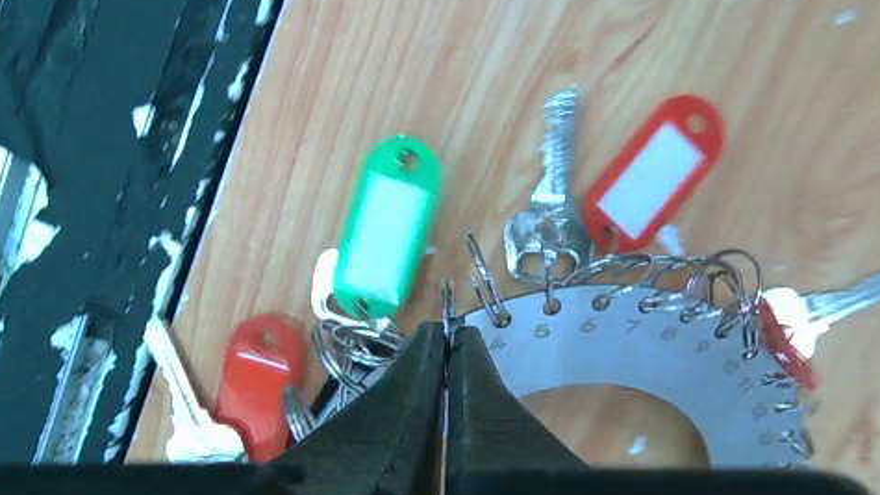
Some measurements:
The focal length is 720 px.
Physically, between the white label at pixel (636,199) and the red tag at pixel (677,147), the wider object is the red tag.
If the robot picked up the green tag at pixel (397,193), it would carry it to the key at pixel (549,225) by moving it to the right in the frame.
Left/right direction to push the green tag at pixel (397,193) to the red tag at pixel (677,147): right.
